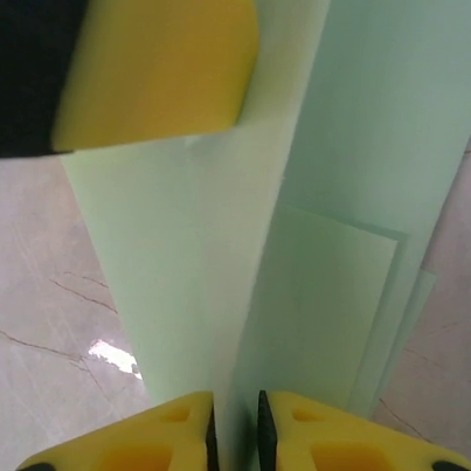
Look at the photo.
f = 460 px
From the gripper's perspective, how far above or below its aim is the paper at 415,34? Aligning the fingers with the paper at 415,34, as seen in the wrist camera, takes a vertical move of 0.070 m up.
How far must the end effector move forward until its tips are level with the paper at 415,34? Along the tool axis, the paper at 415,34 sits beyond the tool tip by 0.025 m.
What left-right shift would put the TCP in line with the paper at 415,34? Taken left-right from the claw, the paper at 415,34 is located 0.032 m right.
